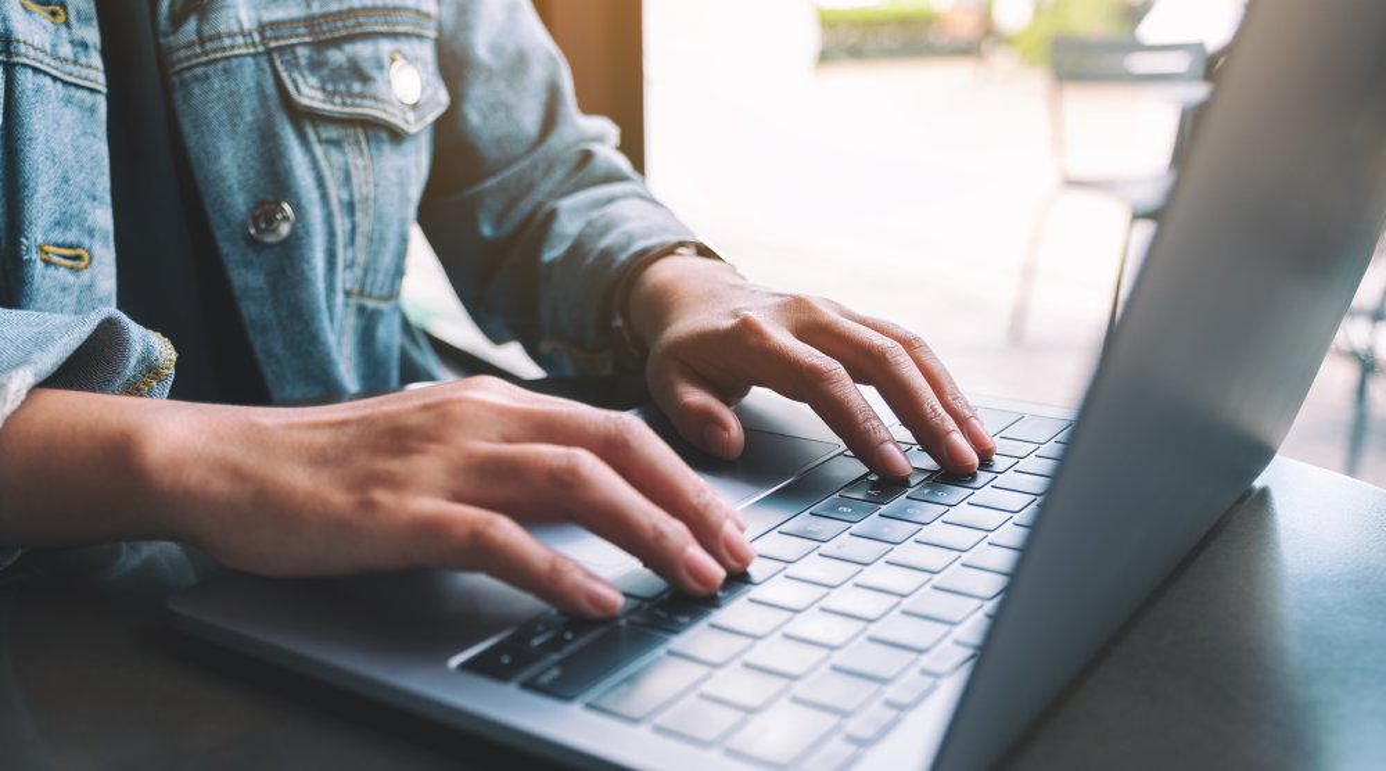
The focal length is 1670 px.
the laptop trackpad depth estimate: 0.592 m.
